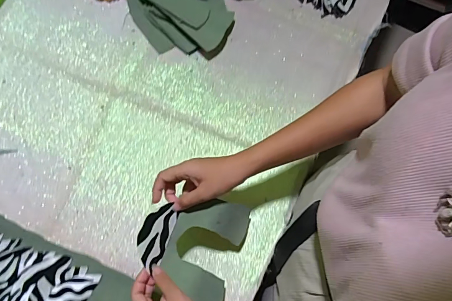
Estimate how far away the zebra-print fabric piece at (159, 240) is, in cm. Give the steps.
Edges: (171, 203), (146, 269)
Physical size ≈ 9.3 cm
Size in pixels = √((171 − 146)² + (269 − 203)²) = 71 px
Focal length ≈ 350 px
Distance = focal length × physical size ÷ size in pixels = 350 × 9.3 ÷ 71 = 45.8 cm
